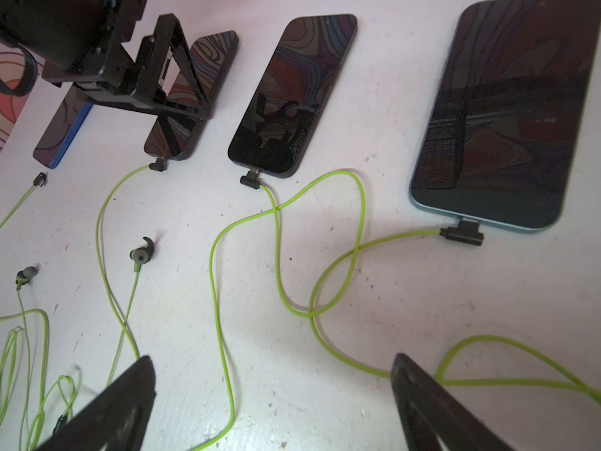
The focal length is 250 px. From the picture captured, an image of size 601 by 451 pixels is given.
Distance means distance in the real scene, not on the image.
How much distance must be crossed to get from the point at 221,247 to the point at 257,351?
0.082 meters

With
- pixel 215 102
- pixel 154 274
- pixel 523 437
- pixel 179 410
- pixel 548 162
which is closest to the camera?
pixel 523 437

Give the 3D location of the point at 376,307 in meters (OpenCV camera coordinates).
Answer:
(0.046, 0.047, 0.163)

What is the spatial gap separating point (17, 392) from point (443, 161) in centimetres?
42.9

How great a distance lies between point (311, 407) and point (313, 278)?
0.073m

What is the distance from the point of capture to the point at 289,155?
209mm

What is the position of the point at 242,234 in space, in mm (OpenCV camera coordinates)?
(-50, 7, 206)

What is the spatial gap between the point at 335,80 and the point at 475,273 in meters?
0.174

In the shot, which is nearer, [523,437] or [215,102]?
[523,437]

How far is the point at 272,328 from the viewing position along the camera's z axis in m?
0.177

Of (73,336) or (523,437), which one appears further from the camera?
(73,336)

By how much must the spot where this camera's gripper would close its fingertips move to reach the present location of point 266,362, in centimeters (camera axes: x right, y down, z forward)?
(-1.5, 3.7, 7.7)

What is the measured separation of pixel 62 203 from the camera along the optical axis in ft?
0.976

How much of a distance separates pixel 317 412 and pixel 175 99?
30.4 cm

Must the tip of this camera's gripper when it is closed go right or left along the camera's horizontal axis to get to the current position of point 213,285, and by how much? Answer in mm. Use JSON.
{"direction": "left", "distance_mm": 60}

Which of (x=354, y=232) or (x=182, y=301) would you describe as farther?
(x=182, y=301)

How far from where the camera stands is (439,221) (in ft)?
0.550

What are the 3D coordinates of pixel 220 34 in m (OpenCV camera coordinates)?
(-0.093, -0.206, 0.283)

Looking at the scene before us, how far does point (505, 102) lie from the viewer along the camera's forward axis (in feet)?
0.560

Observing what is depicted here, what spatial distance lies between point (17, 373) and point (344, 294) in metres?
0.348

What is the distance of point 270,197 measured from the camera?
202 mm

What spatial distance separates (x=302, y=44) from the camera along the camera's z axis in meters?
0.240

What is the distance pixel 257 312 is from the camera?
183 mm

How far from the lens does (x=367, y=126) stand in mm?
202

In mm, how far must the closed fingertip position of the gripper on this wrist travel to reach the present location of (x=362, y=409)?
85

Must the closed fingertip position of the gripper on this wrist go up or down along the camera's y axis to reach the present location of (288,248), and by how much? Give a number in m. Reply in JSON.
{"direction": "up", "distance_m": 0.034}

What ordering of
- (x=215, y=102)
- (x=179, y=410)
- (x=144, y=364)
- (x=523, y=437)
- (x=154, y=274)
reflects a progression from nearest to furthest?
(x=144, y=364) → (x=523, y=437) → (x=179, y=410) → (x=154, y=274) → (x=215, y=102)
